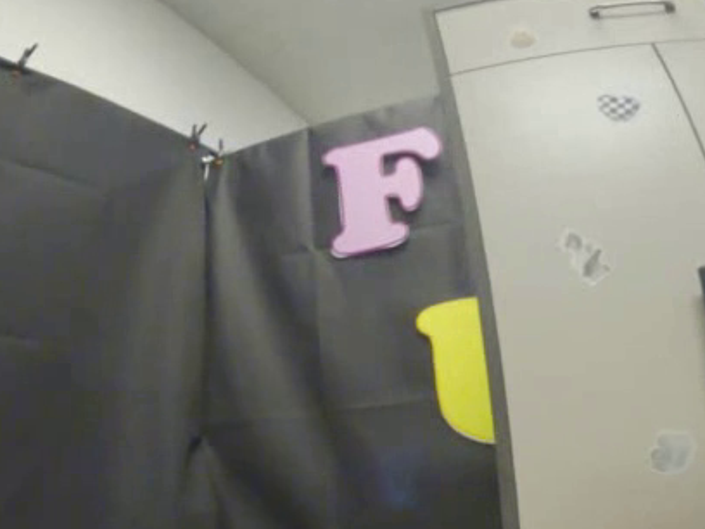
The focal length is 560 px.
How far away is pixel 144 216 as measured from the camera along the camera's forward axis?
121.4 cm

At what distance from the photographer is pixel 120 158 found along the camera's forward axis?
118.6 cm

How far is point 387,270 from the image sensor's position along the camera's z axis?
119.9cm

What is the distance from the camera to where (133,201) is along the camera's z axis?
1197 mm

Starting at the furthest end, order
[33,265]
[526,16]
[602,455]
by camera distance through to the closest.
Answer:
[33,265] → [526,16] → [602,455]

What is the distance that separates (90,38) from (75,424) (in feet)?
4.854

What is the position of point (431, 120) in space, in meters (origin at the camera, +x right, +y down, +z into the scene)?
(0.186, -0.417, 1.339)

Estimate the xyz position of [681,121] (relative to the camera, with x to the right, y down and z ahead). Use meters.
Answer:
(0.352, -0.202, 0.523)

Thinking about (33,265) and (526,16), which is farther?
(33,265)

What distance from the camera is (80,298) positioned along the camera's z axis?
3.236ft

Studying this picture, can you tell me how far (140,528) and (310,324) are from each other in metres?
0.610

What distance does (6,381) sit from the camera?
0.782 m

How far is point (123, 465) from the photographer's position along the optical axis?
36.72 inches

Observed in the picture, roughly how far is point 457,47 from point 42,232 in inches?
31.32

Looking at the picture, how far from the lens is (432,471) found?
1011mm

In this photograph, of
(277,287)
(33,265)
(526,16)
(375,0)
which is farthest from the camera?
(375,0)

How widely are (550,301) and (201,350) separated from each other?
0.920 metres

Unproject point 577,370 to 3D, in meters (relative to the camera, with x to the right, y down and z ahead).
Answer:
(0.220, 0.111, 0.496)

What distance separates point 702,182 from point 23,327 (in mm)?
1024

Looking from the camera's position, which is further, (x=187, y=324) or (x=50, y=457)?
(x=187, y=324)

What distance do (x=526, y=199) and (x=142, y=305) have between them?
861 millimetres

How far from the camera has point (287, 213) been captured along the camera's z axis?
1.338 meters

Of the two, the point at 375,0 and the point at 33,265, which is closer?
the point at 33,265
